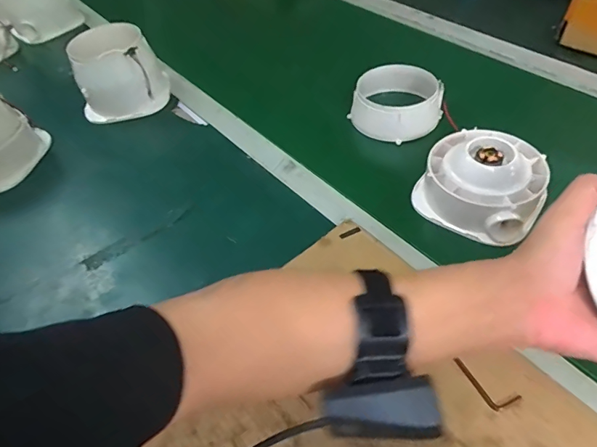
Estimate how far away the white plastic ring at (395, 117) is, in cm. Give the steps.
Edge pixels: (347, 116), (442, 116)
Physical size ≈ 13.7 cm
Size in the image = 442 - 347 = 95 px
Focal length ≈ 430 px
Distance from the camera = focal length × physical size / size in the image = 430 × 13.7 / 95 = 62.0 cm
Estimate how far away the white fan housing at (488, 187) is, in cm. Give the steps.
Edge pixels: (427, 158), (542, 208)
Physical size ≈ 14.8 cm
Size in the image = √((542 - 427)² + (208 - 158)²) = 125 px
Distance from the camera = focal length × physical size / size in the image = 430 × 14.8 / 125 = 50.9 cm
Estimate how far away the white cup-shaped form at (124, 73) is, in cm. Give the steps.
Edge pixels: (105, 24), (133, 119)
Physical size ≈ 16.1 cm
Size in the image = √((133 - 105)² + (119 - 24)²) = 99 px
Distance from the camera = focal length × physical size / size in the image = 430 × 16.1 / 99 = 69.9 cm
